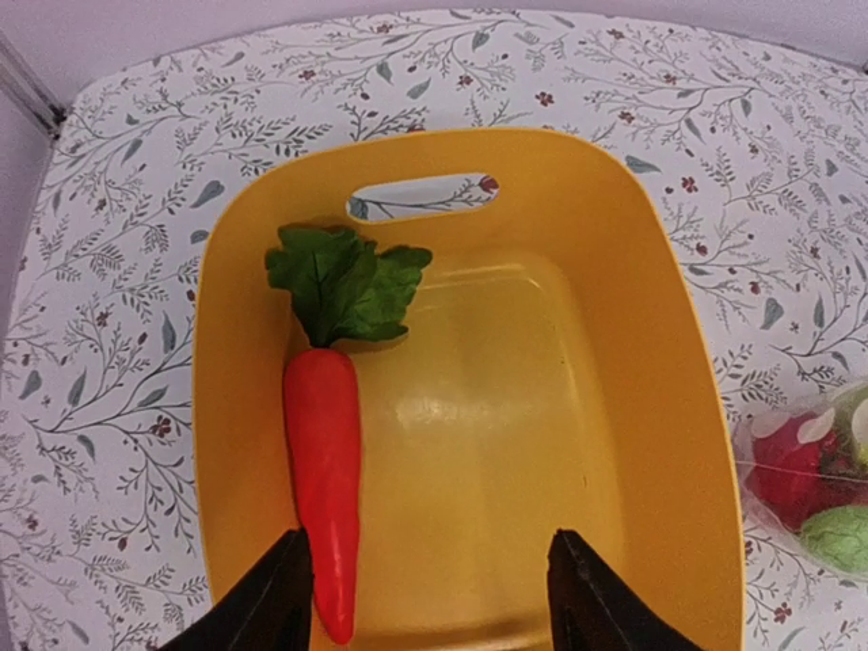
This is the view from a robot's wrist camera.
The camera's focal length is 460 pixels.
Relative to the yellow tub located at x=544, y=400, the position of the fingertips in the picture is lower.
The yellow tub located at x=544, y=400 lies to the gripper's right.
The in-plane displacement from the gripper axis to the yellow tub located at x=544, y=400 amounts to 7 centimeters right and 8 centimeters down.
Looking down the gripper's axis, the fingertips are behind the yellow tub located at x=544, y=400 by 17 centimeters.
